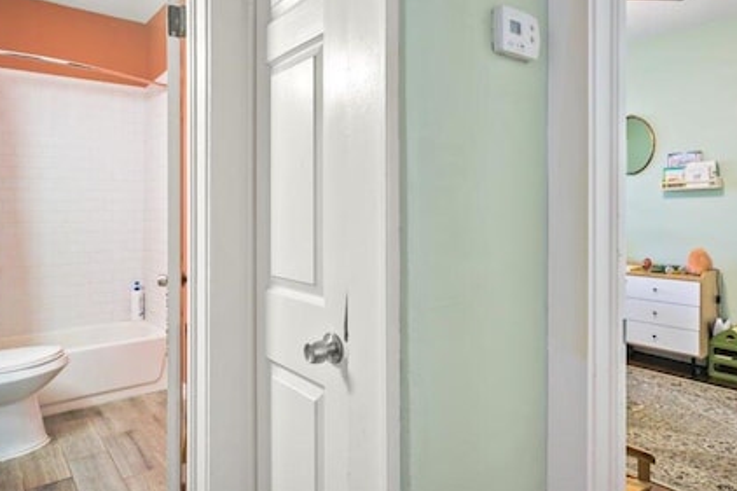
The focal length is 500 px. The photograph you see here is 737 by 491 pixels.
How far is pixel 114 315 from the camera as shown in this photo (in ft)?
11.6

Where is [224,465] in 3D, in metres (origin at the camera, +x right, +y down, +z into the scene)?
(-0.37, 0.55, 1.32)

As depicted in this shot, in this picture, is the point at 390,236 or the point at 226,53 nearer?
the point at 390,236

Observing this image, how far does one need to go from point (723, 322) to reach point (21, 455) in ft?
14.1

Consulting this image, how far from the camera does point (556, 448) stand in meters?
1.11

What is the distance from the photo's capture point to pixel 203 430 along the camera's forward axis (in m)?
1.30

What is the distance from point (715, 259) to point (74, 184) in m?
4.54

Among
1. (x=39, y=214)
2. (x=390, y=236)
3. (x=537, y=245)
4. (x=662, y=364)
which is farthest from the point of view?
(x=662, y=364)

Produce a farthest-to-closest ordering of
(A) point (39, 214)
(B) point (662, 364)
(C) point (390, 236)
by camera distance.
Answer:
(B) point (662, 364), (A) point (39, 214), (C) point (390, 236)

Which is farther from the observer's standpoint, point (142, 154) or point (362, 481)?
point (142, 154)

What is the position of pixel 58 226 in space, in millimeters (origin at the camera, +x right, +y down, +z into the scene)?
(-2054, -138, 3286)

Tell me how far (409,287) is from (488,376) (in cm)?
28

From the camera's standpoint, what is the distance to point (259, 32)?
1.26 meters

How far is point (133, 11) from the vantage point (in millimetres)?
3240

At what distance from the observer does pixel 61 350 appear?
265cm

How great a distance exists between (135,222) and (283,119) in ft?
9.20

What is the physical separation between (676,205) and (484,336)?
3566 millimetres

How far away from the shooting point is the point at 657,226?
3.94m

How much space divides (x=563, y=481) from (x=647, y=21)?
354 centimetres

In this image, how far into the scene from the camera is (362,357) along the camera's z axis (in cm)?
91

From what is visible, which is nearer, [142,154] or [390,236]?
[390,236]

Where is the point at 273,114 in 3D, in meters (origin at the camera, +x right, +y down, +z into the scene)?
(-0.24, -0.33, 1.24)

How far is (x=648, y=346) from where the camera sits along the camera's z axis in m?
3.73
